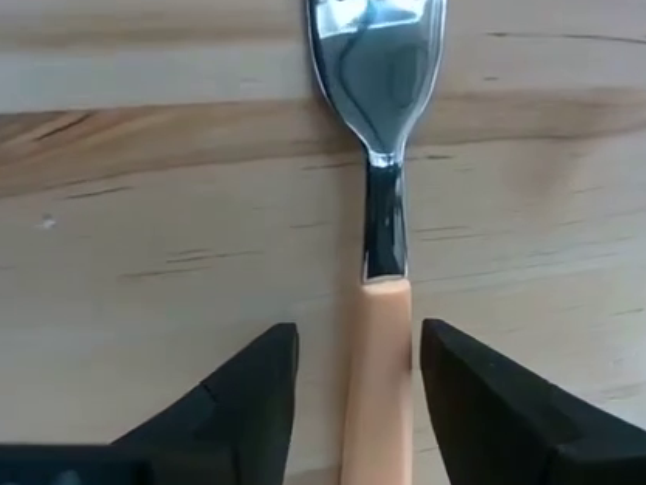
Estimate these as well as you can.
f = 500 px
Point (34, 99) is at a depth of 0.07m.
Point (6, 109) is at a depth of 0.07m.
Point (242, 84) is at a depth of 0.08m.
